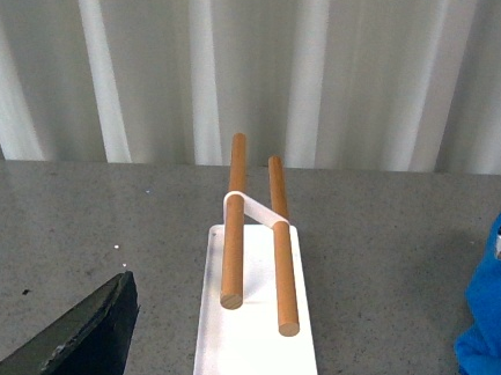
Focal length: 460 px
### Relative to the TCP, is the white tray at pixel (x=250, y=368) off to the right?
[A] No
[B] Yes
A

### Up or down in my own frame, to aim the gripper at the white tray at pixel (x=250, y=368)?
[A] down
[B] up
A

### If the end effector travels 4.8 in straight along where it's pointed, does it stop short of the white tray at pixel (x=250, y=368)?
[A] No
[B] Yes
B

